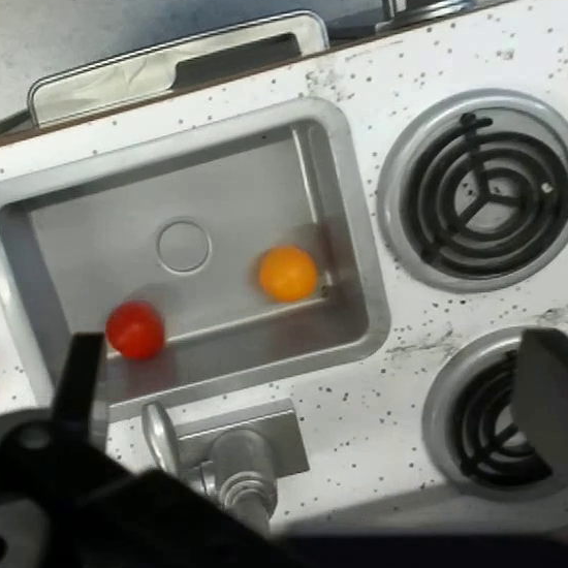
Question: Suppose wrapping paper unrolled sideways across the frame reached the red ball seen at (x=135, y=329) first and the orange ball seen at (x=288, y=275) second. Which edge, left or right, did it start at?
Answer: left

Question: Suppose a straight sweep across the picture passes the orange ball seen at (x=288, y=275) and then the red ball seen at (x=135, y=329). Does it end on the left or right side?
Answer: left

